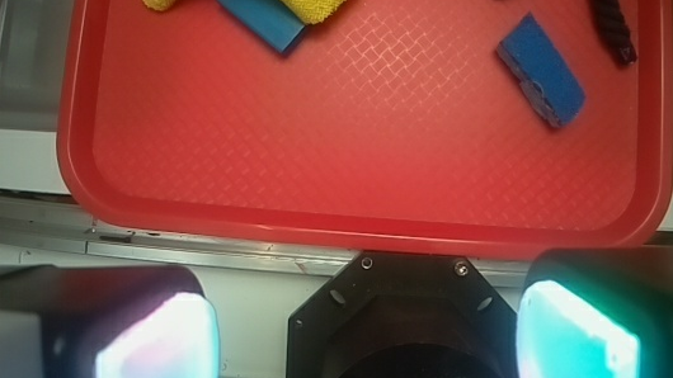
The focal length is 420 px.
### What's the actual width across the blue sponge seen at column 542, row 67?
3.2 cm

### How far does the camera sit from the blue sponge seen at column 542, row 67?
26.6 cm

### What's the overall length of the blue sponge seen at column 542, row 67?
7.0 cm

